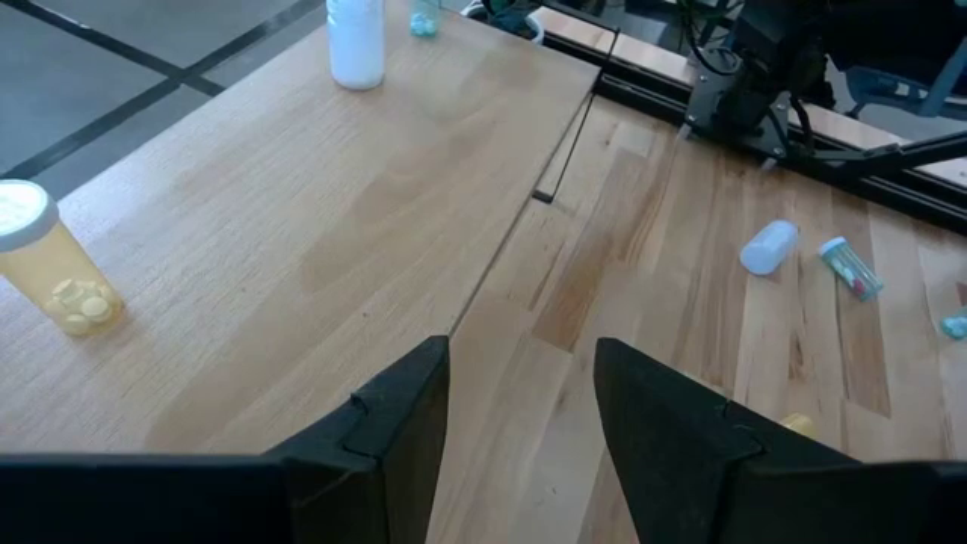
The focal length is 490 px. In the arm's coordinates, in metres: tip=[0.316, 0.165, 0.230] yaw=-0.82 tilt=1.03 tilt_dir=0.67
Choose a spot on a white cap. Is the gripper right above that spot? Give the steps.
White cap: at (27, 206)
Going straight down, the gripper lands at: (479, 483)
Error right in the picture ≈ -0.153 m
Error up in the picture ≈ 0.059 m
Picture right, in the arm's axes = (cos(yaw), sin(yaw)) = (cos(-0.82), sin(-0.82)) = (0.682, -0.731)
Picture up, in the arm's axes = (-sin(yaw), cos(yaw)) = (0.731, 0.682)
Move = error right × picture right + error up × picture up = -0.153 × (0.682, -0.731) + 0.059 × (0.731, 0.682) = (-0.061, 0.152) m
Goal = tip + move = (0.316, 0.165) + (-0.061, 0.152) = (0.255, 0.317) m
Length of the move = √((-0.061)² + 0.152²) = 0.164 m
Lined up (within 0.02 m)? 0.164 ≥ 0.02, so no
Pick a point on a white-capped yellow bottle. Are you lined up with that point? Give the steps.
White-capped yellow bottle: at (49, 266)
Going straight down, the gripper lands at: (479, 483)
Error right in the picture ≈ -0.154 m
Error up in the picture ≈ 0.052 m
Picture right, in the arm's axes = (cos(yaw), sin(yaw)) = (cos(-0.82), sin(-0.82)) = (0.682, -0.731)
Picture up, in the arm's axes = (-sin(yaw), cos(yaw)) = (0.731, 0.682)
Move = error right × picture right + error up × picture up = -0.154 × (0.682, -0.731) + 0.052 × (0.731, 0.682) = (-0.067, 0.148) m
Goal = tip + move = (0.316, 0.165) + (-0.067, 0.148) = (0.249, 0.313) m
Length of the move = √((-0.067)² + 0.148²) = 0.162 m
Lined up (within 0.02 m)? 0.162 ≥ 0.02, so no
